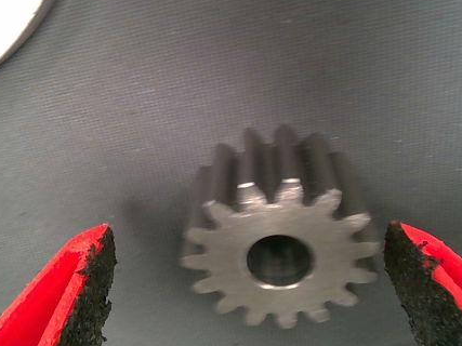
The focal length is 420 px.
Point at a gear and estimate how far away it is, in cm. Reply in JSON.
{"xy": [293, 265], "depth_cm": 9.3}
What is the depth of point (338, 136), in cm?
10.4
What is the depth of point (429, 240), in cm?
8.6
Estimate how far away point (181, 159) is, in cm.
10.9
